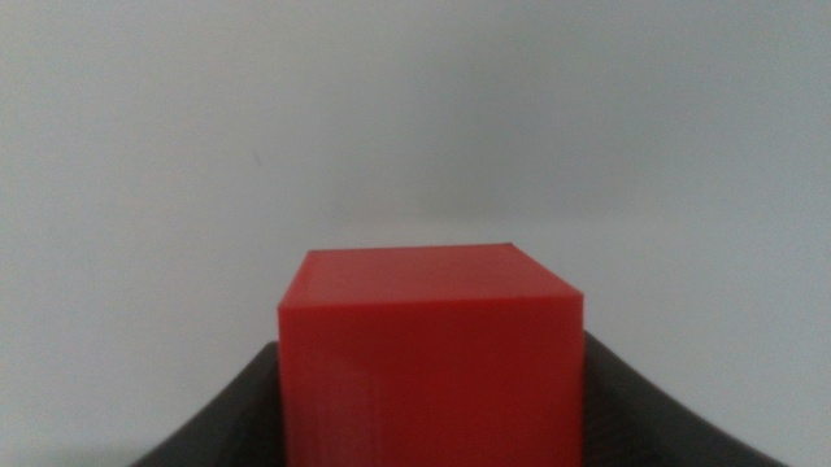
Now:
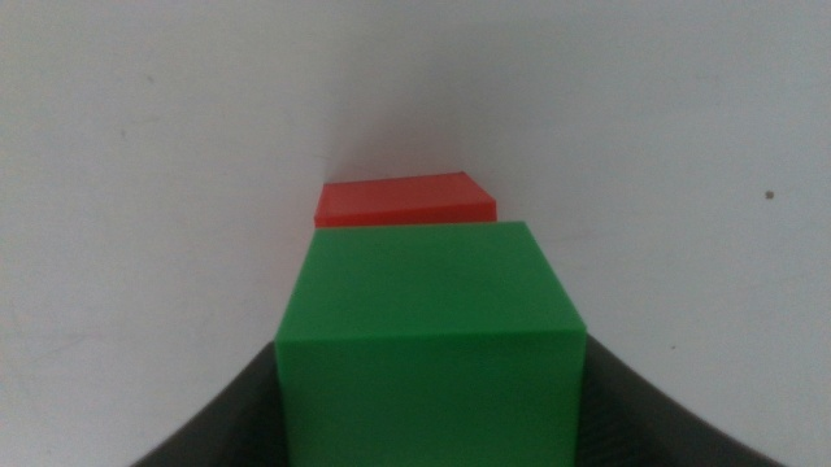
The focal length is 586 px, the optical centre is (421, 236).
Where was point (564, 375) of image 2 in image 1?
on the gripper
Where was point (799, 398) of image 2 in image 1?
out of view
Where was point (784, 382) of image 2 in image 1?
out of view
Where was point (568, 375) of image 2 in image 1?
on the gripper
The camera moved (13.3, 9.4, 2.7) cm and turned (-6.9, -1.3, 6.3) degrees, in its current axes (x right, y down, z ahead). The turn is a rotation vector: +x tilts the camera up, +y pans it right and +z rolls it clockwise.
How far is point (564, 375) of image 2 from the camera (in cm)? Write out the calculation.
Same point in image 1: it moves with the camera, so can't triangulate
Depth by eye ≈ 10.0 cm
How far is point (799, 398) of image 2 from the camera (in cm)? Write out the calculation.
Same point in image 1: out of view, so can't triangulate
Depth by eye ≈ 22.6 cm
